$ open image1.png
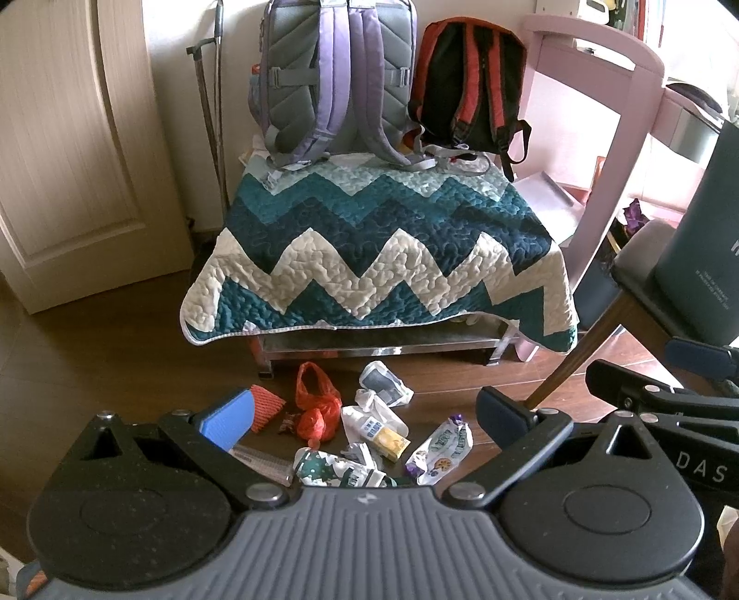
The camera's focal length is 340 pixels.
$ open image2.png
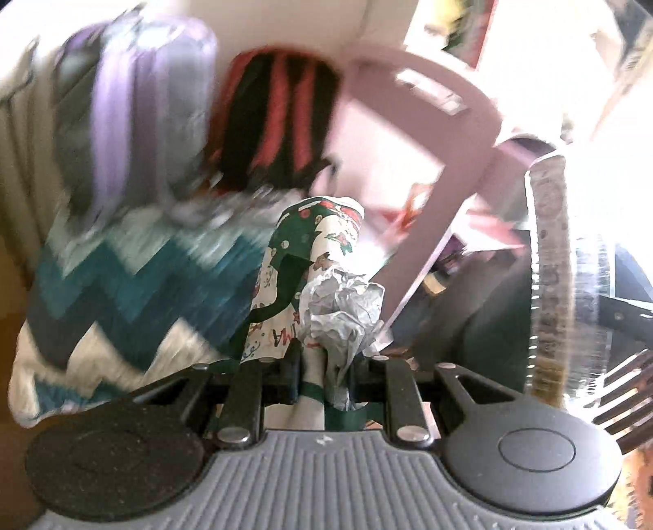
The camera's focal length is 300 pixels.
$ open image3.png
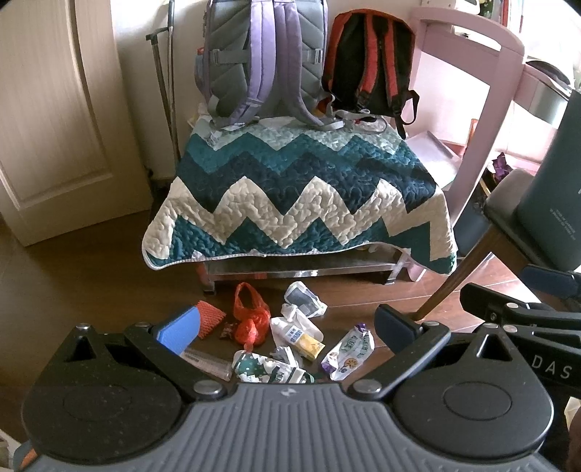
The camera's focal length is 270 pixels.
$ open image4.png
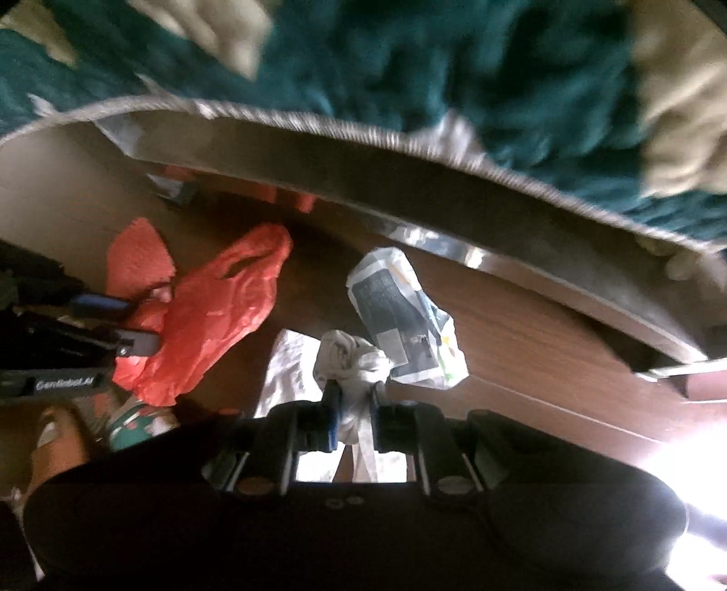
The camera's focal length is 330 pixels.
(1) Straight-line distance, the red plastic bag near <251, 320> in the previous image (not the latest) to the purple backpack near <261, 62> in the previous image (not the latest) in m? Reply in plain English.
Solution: About 0.644 m apart.
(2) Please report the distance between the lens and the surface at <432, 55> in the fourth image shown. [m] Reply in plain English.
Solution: Depth: 0.067 m.
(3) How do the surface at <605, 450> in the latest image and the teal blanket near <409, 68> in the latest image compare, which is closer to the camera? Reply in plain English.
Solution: The teal blanket near <409, 68> in the latest image.
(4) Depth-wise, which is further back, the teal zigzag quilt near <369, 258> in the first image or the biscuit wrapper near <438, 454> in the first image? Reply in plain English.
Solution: The more distant is the biscuit wrapper.
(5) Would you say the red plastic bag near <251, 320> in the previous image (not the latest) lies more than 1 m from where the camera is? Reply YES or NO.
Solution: NO
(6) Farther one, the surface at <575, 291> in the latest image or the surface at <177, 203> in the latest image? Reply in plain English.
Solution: The surface at <177, 203> in the latest image lies farther out.
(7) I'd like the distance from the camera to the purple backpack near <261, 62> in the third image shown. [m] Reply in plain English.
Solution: I'd estimate 0.523 m.
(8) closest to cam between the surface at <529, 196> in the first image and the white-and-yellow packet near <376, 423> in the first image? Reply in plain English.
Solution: The white-and-yellow packet near <376, 423> in the first image is closer.
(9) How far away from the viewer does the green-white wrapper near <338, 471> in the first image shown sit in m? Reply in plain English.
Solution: The depth is 0.609 m.
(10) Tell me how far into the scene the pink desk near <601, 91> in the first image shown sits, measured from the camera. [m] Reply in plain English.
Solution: It's roughly 0.454 m from the lens.
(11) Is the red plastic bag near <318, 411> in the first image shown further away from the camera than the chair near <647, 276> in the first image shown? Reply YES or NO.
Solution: YES
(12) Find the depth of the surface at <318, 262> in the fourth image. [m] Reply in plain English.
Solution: I'd say 0.320 m.
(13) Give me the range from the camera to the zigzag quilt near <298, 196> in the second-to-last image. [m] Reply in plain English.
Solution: Estimated at 0.528 m.
